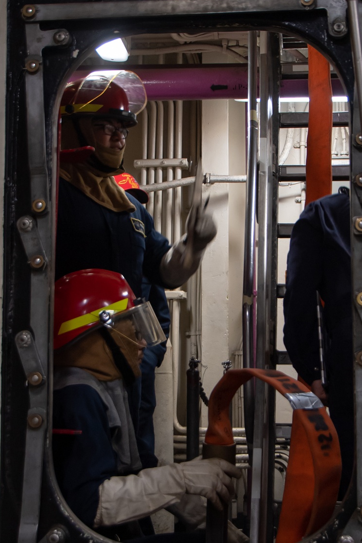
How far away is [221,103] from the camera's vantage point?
176 inches

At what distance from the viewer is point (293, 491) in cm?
155

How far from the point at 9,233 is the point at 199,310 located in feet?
10.5

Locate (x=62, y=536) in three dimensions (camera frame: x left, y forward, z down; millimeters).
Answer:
(267, 1234, 597)

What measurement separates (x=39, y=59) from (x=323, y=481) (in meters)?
1.21

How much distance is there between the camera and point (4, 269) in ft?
4.38

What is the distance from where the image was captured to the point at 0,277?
4.37 feet

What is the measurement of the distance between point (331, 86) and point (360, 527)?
2.35m

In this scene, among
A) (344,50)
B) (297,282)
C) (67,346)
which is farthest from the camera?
(297,282)

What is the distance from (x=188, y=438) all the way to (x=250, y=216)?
181 centimetres

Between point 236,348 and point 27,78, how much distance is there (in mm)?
3517

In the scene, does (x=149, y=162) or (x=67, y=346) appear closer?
(x=67, y=346)

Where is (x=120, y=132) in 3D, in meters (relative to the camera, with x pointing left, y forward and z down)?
(0.26, 2.46, -0.61)

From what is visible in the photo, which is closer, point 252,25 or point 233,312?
point 252,25

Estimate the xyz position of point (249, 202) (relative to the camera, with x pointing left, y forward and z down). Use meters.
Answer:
(-0.30, 2.36, -0.30)

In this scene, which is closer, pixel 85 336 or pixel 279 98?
pixel 85 336

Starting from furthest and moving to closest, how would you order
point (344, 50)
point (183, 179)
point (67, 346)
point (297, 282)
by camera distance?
point (183, 179) → point (297, 282) → point (67, 346) → point (344, 50)

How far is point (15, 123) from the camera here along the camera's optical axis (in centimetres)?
138

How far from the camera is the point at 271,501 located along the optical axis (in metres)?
2.15

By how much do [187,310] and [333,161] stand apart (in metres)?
1.73

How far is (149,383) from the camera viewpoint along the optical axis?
3110mm

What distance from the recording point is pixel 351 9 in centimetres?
126

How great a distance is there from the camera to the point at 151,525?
7.94ft
